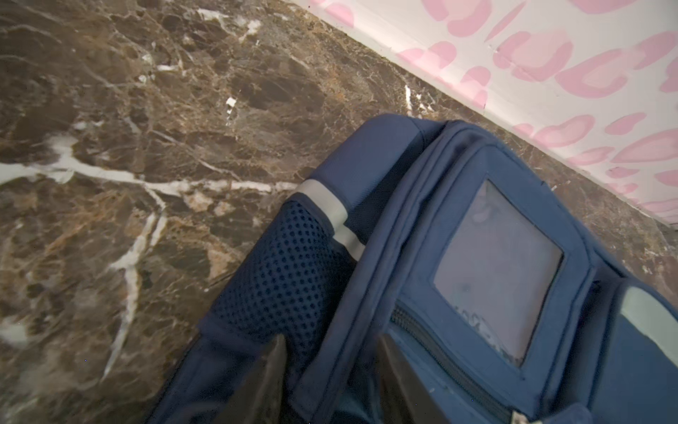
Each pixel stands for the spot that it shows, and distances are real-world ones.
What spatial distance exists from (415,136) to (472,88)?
21.3cm

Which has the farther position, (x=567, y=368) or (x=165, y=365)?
(x=567, y=368)

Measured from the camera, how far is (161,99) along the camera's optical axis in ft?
0.475

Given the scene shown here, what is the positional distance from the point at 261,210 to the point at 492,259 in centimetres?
14.4

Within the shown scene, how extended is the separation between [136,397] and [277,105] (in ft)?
0.567

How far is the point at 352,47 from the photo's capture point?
0.730ft

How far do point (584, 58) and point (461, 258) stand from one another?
279 mm

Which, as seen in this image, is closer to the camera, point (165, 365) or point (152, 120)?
point (165, 365)

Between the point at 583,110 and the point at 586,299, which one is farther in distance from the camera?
the point at 583,110

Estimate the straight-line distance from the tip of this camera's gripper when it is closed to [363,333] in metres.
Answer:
0.015

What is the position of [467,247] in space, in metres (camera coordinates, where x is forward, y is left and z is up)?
(0.136, -0.079, -0.019)

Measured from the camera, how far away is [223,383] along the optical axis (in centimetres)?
9.1

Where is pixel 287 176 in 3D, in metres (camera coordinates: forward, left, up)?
(0.163, 0.029, 0.023)

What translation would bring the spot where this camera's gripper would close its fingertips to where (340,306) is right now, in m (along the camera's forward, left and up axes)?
(0.002, -0.005, 0.015)

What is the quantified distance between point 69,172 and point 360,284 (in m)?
0.152

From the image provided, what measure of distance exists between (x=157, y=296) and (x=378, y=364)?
0.110m

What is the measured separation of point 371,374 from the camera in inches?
3.67

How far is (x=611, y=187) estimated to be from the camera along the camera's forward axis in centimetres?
37.5

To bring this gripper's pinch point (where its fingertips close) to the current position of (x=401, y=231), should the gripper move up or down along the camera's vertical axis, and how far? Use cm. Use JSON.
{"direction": "up", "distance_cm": 4.2}

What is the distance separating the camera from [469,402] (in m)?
0.114

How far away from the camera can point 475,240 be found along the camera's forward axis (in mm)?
139

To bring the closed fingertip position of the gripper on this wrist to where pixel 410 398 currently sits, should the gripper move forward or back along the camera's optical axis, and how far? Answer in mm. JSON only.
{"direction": "back", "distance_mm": 32}

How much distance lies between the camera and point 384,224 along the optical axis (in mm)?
114

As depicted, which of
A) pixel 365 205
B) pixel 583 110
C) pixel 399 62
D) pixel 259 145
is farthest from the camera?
pixel 583 110

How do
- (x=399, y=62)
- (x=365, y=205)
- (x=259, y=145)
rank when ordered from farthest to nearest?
(x=399, y=62), (x=259, y=145), (x=365, y=205)

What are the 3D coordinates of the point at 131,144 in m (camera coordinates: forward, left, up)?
(0.132, 0.111, 0.035)

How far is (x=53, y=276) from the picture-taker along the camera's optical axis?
4.20 inches
